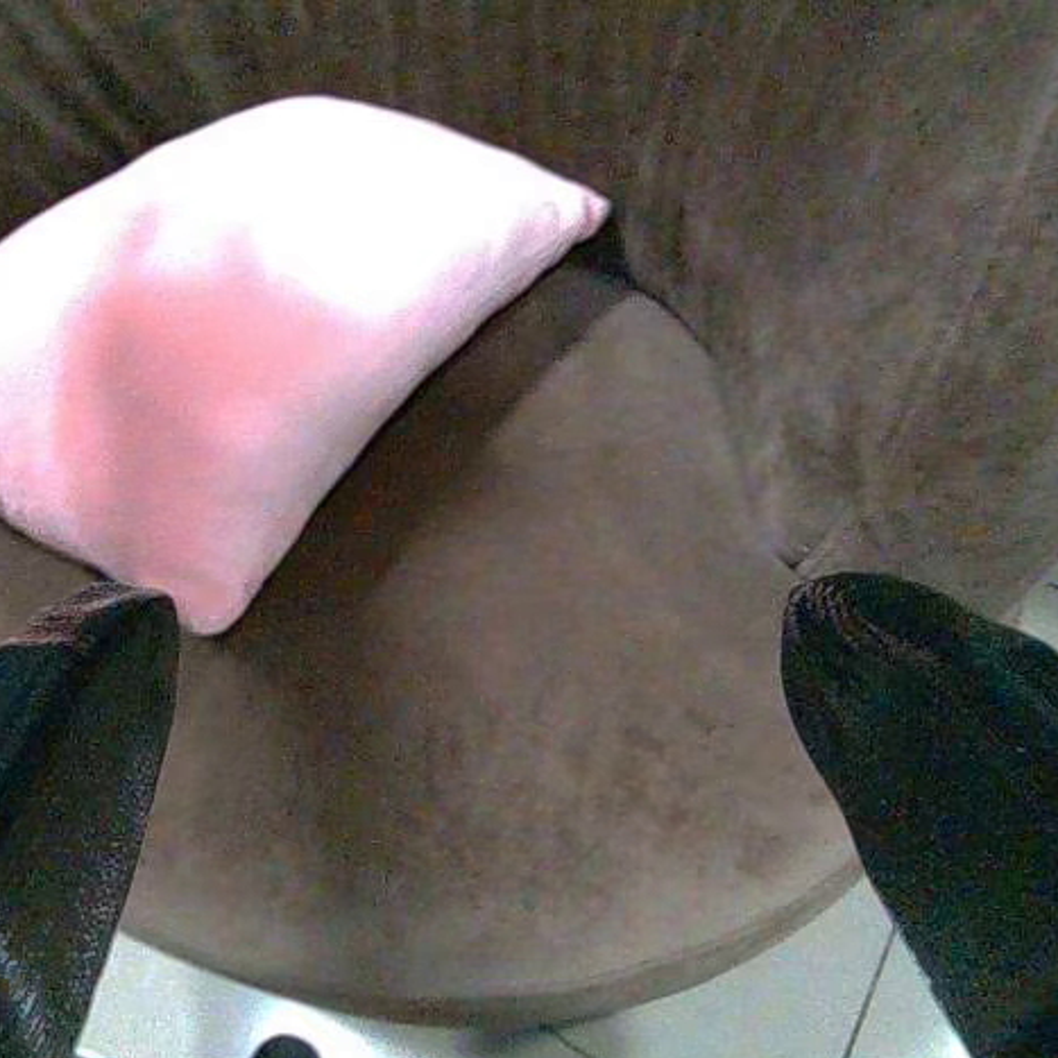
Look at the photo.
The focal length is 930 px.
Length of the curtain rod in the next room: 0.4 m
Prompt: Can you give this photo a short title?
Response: Pink pillow on a brown seat

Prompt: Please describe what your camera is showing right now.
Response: A pale pink pillow rests on a brown, soft-looking seat, with two dark gripper fingers at the sides and light floor tiles below.

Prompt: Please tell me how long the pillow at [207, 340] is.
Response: roughly 32.4 cm

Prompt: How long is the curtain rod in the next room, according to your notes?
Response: The curtain rod in the next room is 0.4 m long.

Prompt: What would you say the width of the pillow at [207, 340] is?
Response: roughly 21.6 cm

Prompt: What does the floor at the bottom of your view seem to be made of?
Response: Pale, smooth tiles

